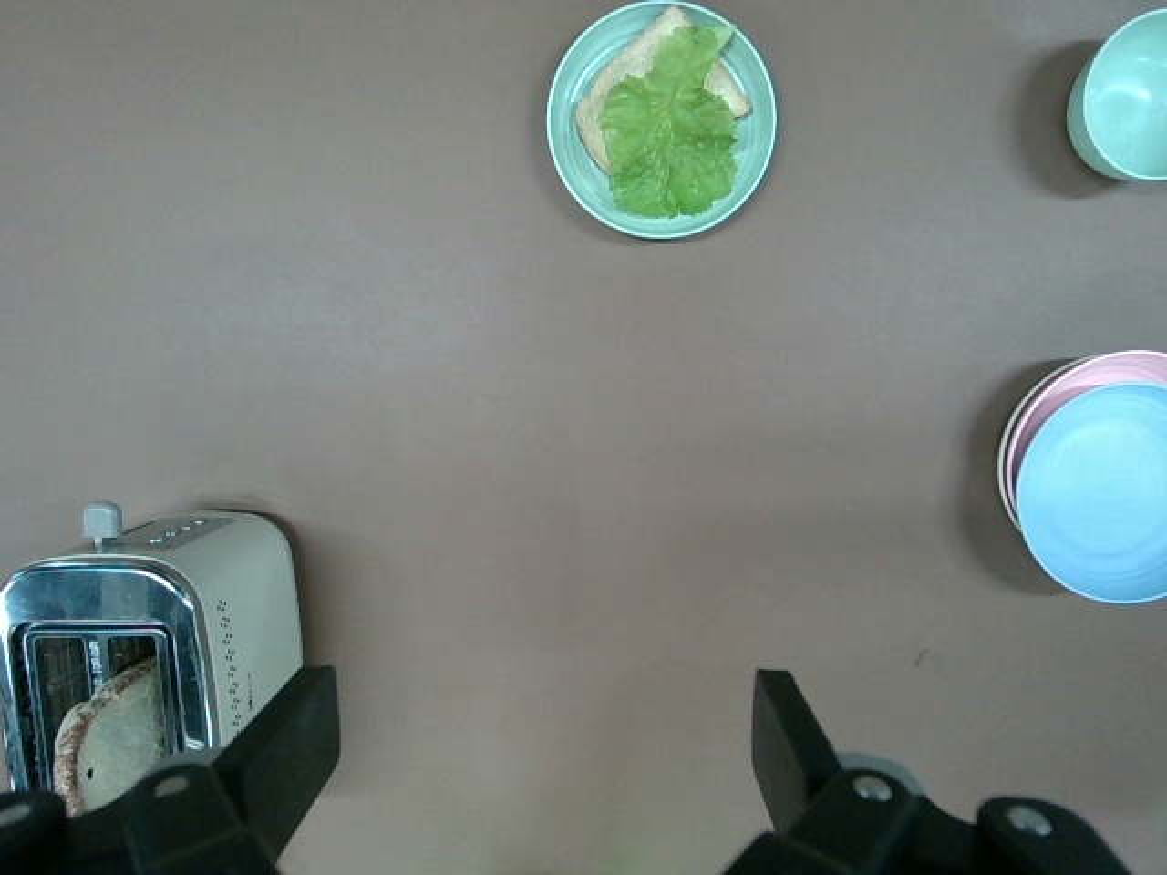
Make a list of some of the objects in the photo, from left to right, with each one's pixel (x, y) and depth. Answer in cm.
bread slice: [104, 744]; 47.9 cm
silver toaster: [208, 597]; 52.0 cm
mint green plate: [597, 46]; 61.4 cm
bread slice: [637, 59]; 60.8 cm
green lettuce leaf: [670, 141]; 61.0 cm
pink plate: [1084, 374]; 64.0 cm
blue plate: [1093, 480]; 65.3 cm
mint green cup: [1116, 108]; 62.3 cm

